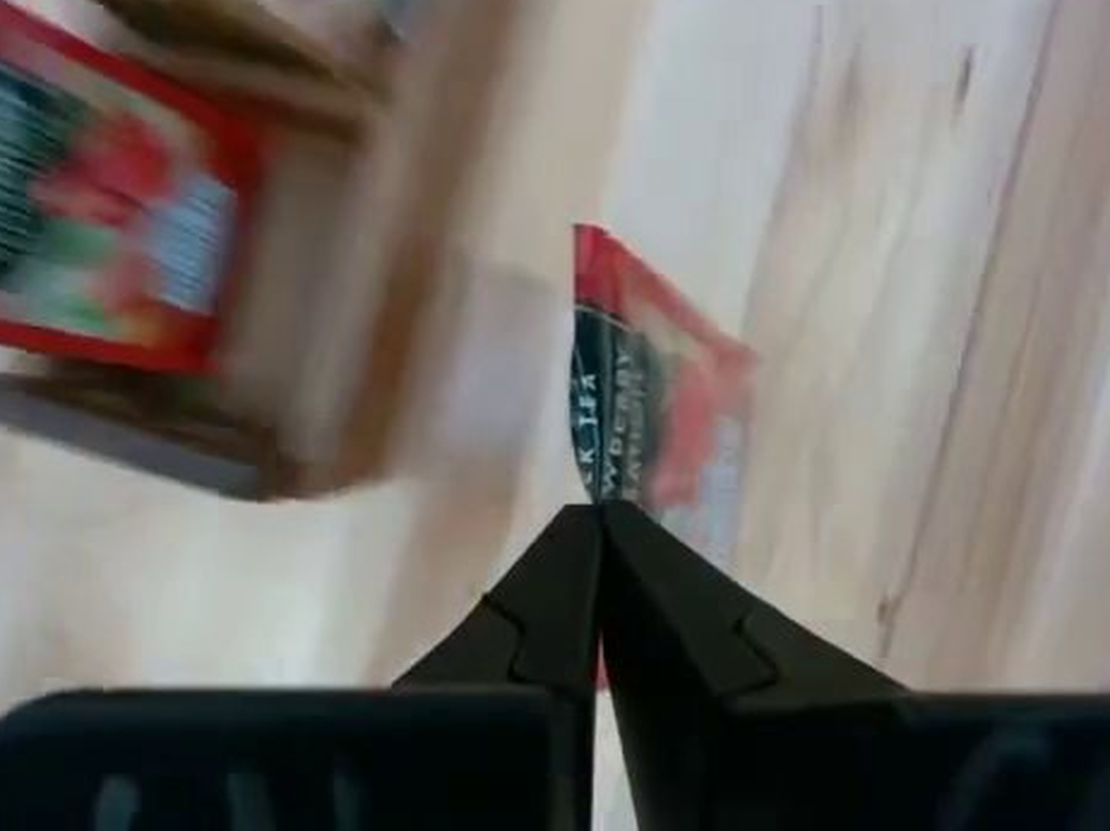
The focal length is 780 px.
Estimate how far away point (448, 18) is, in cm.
16.3
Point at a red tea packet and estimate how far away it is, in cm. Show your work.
Location: (90, 207)
Opposite edges: (56, 354), (117, 59)
Apparent span = √((117 - 56)² + (354 - 59)²) = 301 px
Actual span ≈ 6.4 cm
Distance = focal length · actual span / apparent span = 780 · 6.4 / 301 = 16.6 cm
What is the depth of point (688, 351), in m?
0.141
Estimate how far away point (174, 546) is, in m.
0.217
